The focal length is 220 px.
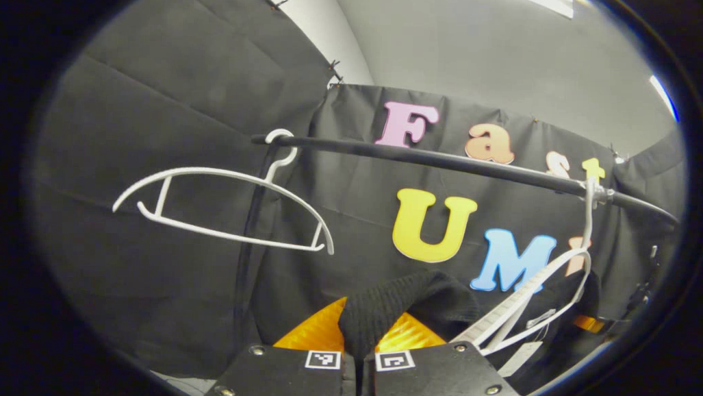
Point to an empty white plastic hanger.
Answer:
[221,207]

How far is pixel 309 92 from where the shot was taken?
106.7 cm

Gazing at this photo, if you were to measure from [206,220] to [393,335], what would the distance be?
2.647 feet

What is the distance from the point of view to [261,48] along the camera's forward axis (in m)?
0.701

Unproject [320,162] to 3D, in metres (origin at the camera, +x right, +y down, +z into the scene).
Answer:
(-0.145, -0.190, 1.003)

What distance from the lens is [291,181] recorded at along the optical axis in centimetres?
101.1

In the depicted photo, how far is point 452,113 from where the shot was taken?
0.979 meters

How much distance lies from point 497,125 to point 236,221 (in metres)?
1.317

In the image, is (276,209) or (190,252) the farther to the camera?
(276,209)

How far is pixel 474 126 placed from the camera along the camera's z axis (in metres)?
0.914

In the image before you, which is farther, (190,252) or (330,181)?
(330,181)

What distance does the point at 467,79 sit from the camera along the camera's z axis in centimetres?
191.6

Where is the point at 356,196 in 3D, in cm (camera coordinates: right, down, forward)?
(2.3, -0.8, 92.8)

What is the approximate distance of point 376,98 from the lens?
1122 millimetres

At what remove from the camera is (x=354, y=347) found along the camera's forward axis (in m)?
0.074

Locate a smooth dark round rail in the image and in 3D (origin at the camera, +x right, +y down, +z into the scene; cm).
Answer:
(454,164), at (10.8, -4.0, 20.9)

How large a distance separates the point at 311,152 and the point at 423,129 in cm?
56.9

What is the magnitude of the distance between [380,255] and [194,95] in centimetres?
96.8
